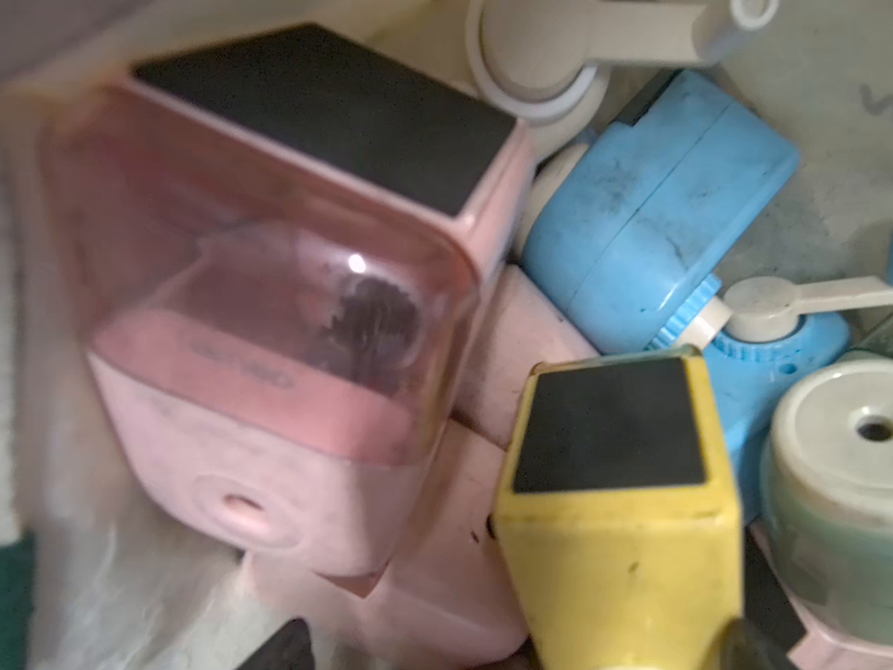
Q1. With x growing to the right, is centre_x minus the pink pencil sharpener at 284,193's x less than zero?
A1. no

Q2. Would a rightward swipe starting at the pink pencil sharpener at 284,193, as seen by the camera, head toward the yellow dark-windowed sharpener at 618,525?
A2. yes

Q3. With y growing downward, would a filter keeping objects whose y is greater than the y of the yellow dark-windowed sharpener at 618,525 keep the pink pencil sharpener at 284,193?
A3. no

